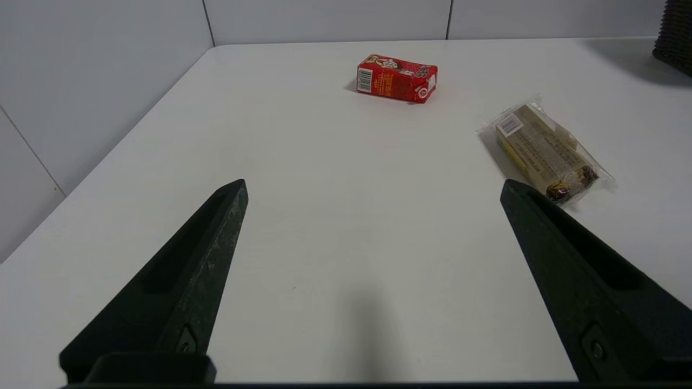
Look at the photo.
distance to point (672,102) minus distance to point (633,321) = 34.6 cm
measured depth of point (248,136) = 39.0 cm
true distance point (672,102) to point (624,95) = 4.8 cm
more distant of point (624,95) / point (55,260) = point (624,95)
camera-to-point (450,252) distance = 26.3 cm
